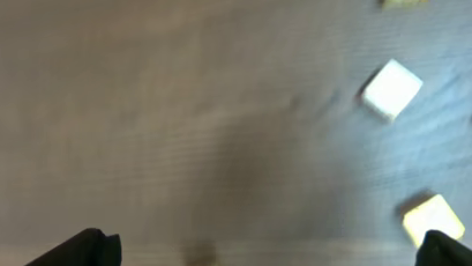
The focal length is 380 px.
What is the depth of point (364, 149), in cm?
30.2
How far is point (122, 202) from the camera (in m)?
0.348
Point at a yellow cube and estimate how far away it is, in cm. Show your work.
Position in the image: (431, 216)
Opposite edges: (411, 239), (453, 213)
Apparent size = √((453 − 411)² + (239 − 213)²) = 49 px
True size ≈ 3.4 cm
Distance from the camera = focal length × true size ÷ apparent size = 380 × 3.4 ÷ 49 = 26.4 cm
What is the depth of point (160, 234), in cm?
33.7
